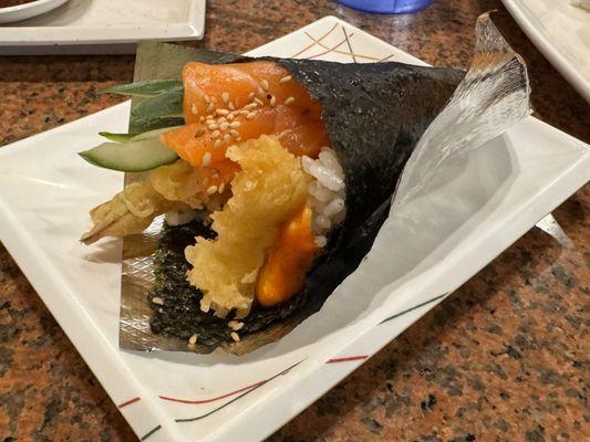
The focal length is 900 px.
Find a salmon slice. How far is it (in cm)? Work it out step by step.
Position in the image: (242, 129)
Edges: (163, 143), (322, 127)
Size in pixels = √((322 - 163)² + (143 - 127)²) = 160 px
Actual size ≈ 4.9 cm
Depth = focal length × actual size / size in pixels = 900 × 4.9 / 160 = 27.6 cm
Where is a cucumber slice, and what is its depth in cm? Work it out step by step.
Position in the image: (131, 155)
Edges: (81, 156), (176, 155)
Size in pixels = √((176 - 81)² + (156 - 155)²) = 95 px
Actual size ≈ 3.0 cm
Depth = focal length × actual size / size in pixels = 900 × 3.0 / 95 = 28.4 cm
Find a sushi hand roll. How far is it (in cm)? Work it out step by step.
Position in the image: (260, 183)
Edges: (124, 290), (436, 67)
Size in pixels = √((436 - 124)² + (290 - 67)²) = 384 px
Actual size ≈ 11.8 cm
Depth = focal length × actual size / size in pixels = 900 × 11.8 / 384 = 27.7 cm
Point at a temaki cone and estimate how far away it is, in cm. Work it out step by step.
Position in the image: (370, 176)
Edges: (151, 348), (420, 66)
Size in pixels = √((420 - 151)² + (348 - 66)²) = 390 px
Actual size ≈ 12.1 cm
Depth = focal length × actual size / size in pixels = 900 × 12.1 / 390 = 27.9 cm
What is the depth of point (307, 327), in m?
0.272
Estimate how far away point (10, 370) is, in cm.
27.1
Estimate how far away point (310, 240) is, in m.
0.268
